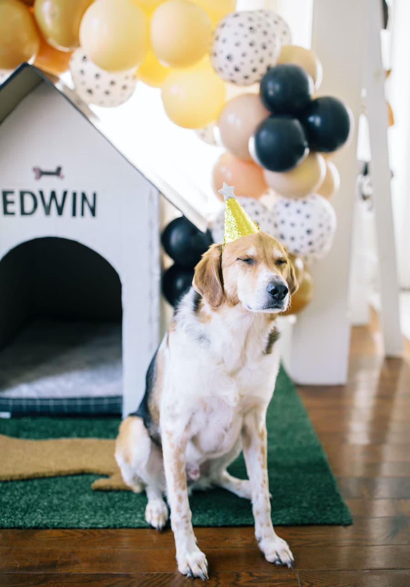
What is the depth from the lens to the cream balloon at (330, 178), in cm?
266.6
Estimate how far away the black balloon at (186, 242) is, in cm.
254.1
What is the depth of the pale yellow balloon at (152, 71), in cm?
269.9
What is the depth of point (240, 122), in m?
2.449
